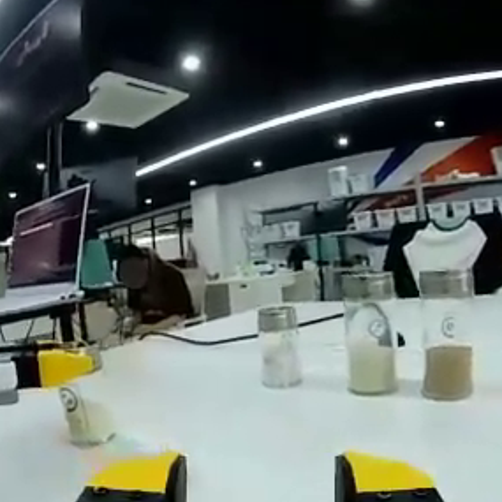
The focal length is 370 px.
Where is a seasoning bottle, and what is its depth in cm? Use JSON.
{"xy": [367, 291], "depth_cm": 35.2}
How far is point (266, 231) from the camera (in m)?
5.66
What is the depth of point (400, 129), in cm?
488.2
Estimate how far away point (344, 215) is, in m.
3.92
